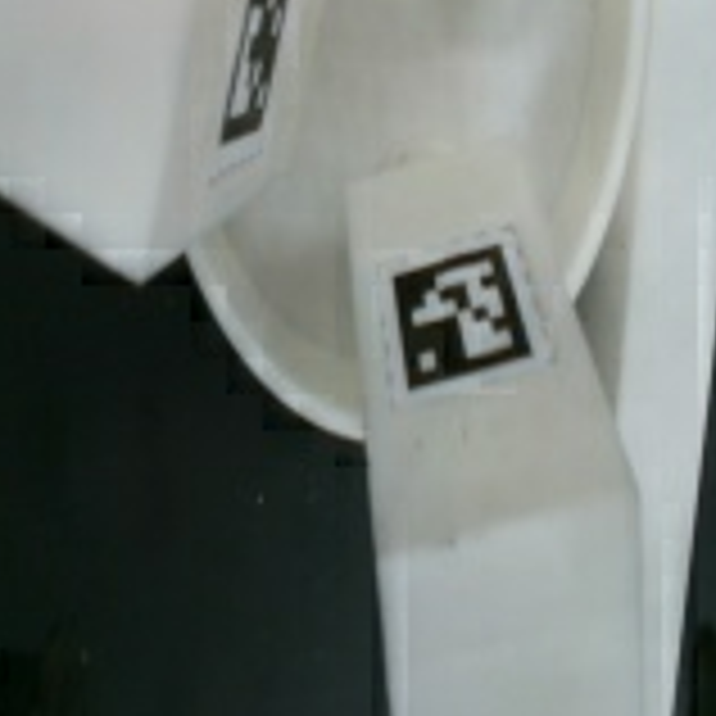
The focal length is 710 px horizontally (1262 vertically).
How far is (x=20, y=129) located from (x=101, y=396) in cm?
10.7

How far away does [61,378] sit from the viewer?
182 mm

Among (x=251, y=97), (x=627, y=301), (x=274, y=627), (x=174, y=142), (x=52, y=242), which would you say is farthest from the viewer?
(x=274, y=627)

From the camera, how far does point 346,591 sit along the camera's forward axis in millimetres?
199

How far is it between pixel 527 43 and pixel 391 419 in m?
0.078

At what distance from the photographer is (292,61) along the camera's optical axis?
0.134 metres

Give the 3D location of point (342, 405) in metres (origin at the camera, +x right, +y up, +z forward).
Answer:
(-0.003, -0.006, 0.156)

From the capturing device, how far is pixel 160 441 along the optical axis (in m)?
0.187

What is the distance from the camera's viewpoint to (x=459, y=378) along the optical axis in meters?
0.111

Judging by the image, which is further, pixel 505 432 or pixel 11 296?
pixel 11 296

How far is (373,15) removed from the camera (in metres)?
0.161

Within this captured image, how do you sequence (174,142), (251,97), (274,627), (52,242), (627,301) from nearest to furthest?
(174,142) < (251,97) < (627,301) < (52,242) < (274,627)

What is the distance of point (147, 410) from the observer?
0.608 feet

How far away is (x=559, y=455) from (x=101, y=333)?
0.123 metres

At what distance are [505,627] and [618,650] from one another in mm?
16

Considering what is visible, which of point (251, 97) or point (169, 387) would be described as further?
point (169, 387)

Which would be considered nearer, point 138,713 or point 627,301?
point 627,301

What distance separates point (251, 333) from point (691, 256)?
94 millimetres

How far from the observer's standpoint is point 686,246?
152mm

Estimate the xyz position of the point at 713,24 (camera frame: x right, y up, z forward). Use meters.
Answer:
(0.071, 0.037, 0.144)

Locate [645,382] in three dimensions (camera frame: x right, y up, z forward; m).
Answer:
(0.063, -0.003, 0.158)

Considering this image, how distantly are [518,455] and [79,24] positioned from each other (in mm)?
65

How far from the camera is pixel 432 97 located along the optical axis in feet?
0.542
